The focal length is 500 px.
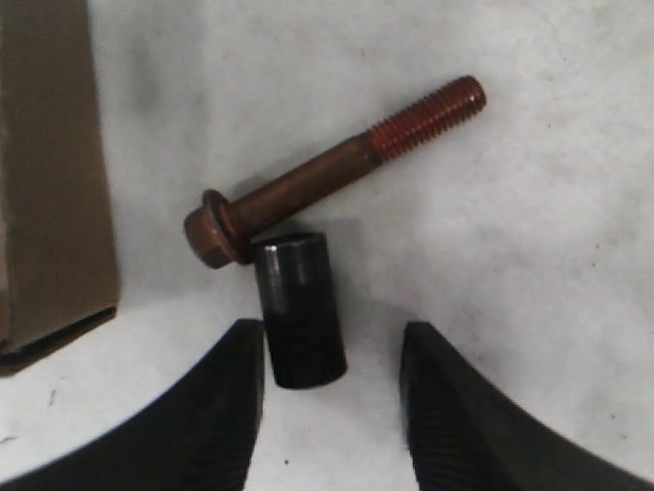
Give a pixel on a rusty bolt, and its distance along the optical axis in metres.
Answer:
[318,179], 0.119 metres

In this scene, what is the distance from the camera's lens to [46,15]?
113 mm

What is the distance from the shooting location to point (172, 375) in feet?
0.457

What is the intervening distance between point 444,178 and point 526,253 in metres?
0.027

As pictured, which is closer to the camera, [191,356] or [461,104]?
[461,104]

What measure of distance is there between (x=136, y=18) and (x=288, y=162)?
5.4 centimetres

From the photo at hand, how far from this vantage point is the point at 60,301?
4.43 inches

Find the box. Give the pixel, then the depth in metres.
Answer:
(46,184), 0.110 metres

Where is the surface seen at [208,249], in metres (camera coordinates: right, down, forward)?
(-0.028, 0.006, 0.118)

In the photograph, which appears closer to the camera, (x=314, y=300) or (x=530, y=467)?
(x=530, y=467)

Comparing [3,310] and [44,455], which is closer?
[3,310]

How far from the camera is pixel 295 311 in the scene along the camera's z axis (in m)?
0.117

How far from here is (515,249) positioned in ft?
0.405

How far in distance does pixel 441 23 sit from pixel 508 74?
2.0 cm

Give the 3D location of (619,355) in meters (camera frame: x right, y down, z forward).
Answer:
(0.070, 0.032, 0.122)

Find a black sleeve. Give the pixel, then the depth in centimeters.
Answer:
(298, 308), 11.7 centimeters

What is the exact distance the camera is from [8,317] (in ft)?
0.324

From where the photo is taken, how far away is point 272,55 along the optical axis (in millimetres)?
127

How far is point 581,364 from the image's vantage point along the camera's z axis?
12.4 cm

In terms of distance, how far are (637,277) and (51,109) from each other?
140 mm
